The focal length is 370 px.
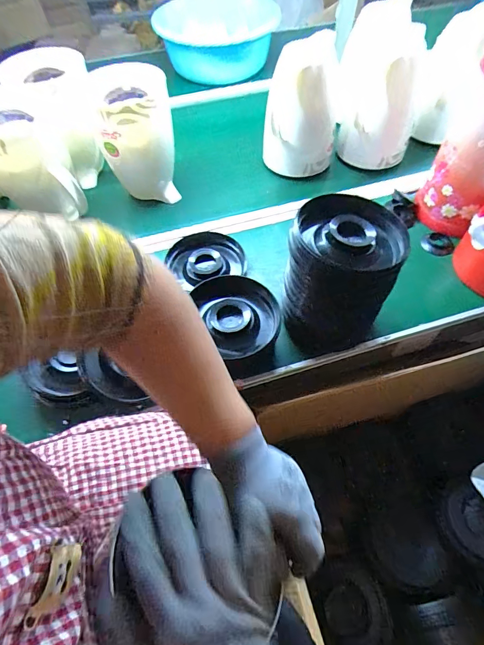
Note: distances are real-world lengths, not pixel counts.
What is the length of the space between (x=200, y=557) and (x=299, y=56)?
0.915 metres

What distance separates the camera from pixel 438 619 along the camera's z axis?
2.026 feet

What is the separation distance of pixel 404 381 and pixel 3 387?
0.762 m

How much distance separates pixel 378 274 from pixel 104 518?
1.527 ft

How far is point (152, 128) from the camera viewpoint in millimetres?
692

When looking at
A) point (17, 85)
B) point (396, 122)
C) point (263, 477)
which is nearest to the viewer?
point (263, 477)

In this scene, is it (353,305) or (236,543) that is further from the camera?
(353,305)

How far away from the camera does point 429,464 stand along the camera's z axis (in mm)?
788

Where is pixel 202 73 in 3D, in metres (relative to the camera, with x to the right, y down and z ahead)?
(-0.125, -0.783, 1.170)

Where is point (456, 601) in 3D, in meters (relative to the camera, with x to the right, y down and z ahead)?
(0.364, 0.473, 0.631)

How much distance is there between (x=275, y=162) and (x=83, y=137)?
45.6cm

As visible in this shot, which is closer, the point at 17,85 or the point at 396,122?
the point at 17,85

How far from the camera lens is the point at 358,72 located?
3.051 feet

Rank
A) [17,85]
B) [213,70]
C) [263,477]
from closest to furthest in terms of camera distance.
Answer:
[263,477], [17,85], [213,70]

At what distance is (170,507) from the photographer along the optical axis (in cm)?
26.6

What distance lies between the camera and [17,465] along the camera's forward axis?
274 millimetres

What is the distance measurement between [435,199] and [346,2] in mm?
772

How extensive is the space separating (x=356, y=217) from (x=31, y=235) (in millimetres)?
409

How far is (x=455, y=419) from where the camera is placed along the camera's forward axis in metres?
0.788

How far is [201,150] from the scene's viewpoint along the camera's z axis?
1.092m

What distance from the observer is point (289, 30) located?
4.196ft

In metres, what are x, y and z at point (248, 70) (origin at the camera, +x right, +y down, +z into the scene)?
(0.021, -0.811, 1.199)

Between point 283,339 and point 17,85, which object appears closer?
point 283,339
